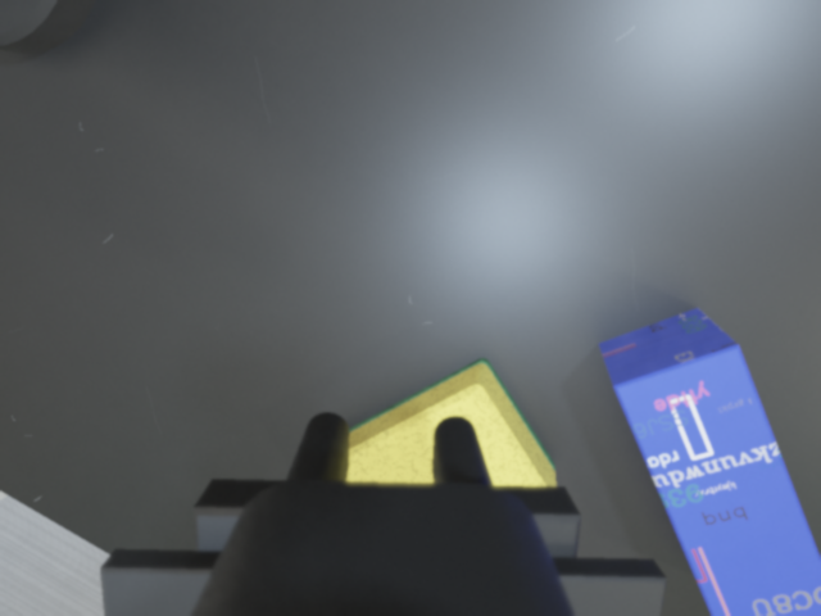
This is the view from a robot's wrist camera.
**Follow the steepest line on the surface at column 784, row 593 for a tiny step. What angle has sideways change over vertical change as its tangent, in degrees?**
90 degrees.

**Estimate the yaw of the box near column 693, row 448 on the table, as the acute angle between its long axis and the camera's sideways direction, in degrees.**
64 degrees.

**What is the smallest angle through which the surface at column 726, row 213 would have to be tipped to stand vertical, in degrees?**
90 degrees.

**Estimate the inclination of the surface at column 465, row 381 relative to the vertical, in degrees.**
0 degrees.

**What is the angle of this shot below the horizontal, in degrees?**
70 degrees.

